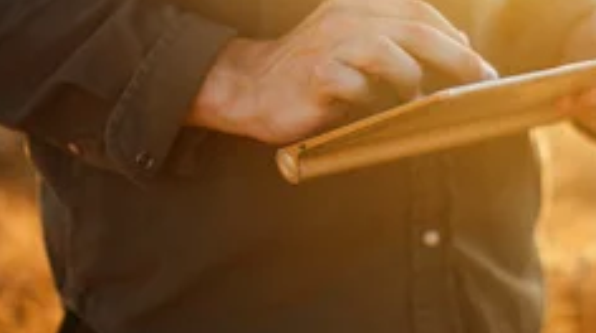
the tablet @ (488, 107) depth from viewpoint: 676 mm.
